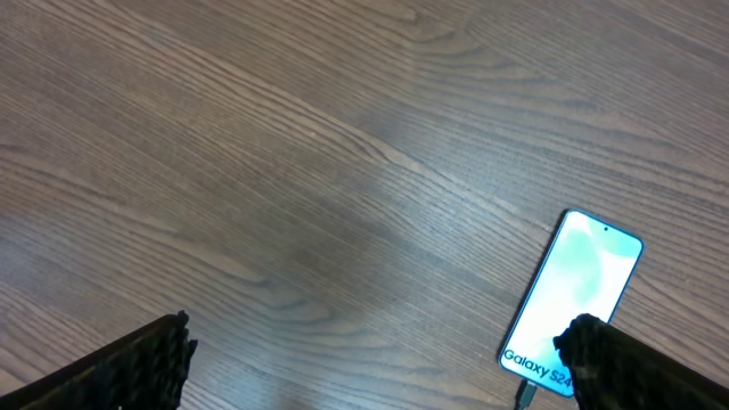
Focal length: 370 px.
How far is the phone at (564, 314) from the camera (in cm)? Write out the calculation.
True span ≈ 15.7 cm
Edge pixels: (533, 380), (608, 223)
Span in pixels = √((608 − 533)² + (380 − 223)²) = 174 px
Depth = focal length × true span ÷ span in pixels = 370 × 15.7 ÷ 174 = 33.4 cm
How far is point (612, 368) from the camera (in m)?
0.079
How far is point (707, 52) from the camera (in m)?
0.336
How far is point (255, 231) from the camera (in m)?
0.344
